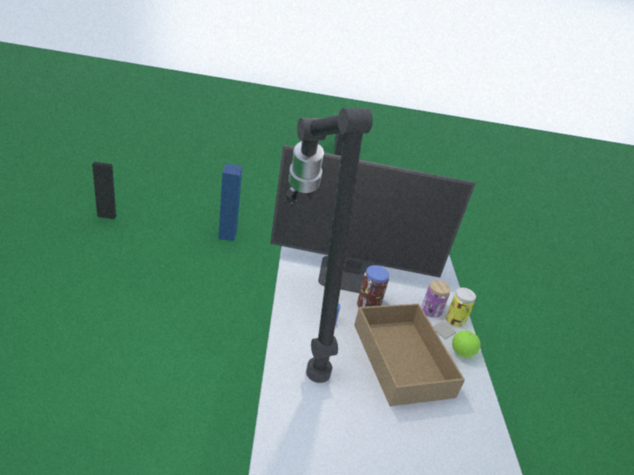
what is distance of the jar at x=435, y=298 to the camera about 5.2 feet
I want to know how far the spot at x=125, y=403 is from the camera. about 6.8 feet
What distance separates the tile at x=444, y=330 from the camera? about 5.2 feet
